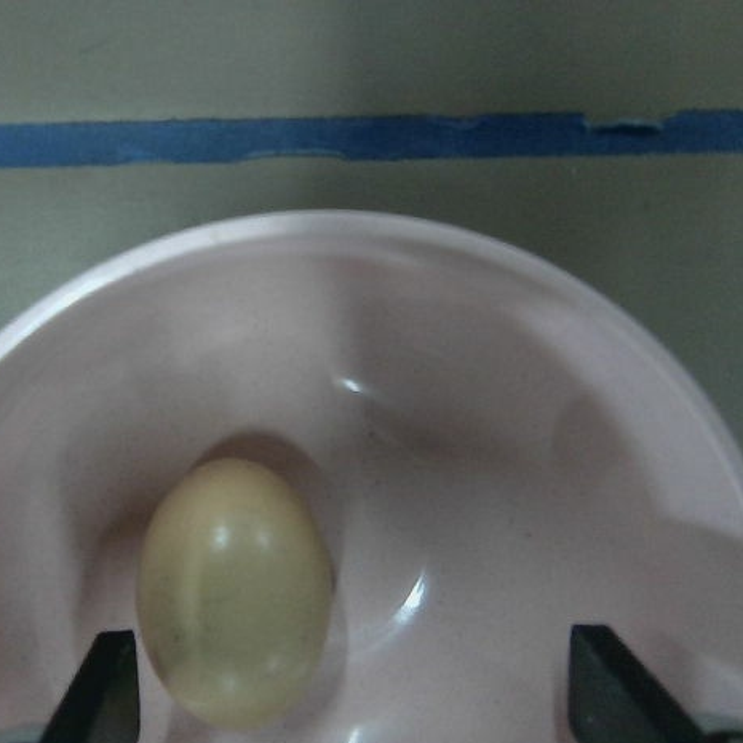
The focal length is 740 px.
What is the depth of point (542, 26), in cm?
17.0
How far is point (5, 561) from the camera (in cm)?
14.8
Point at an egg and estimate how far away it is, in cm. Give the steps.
Position in the image: (234, 576)
Opposite edges: (234, 459), (234, 727)
Size in the image = 727 - 459 = 268 px
Actual size ~ 5.6 cm
Distance from the camera = focal length * actual size / size in the image = 740 * 5.6 / 268 = 15.5 cm
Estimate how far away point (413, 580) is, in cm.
18.0
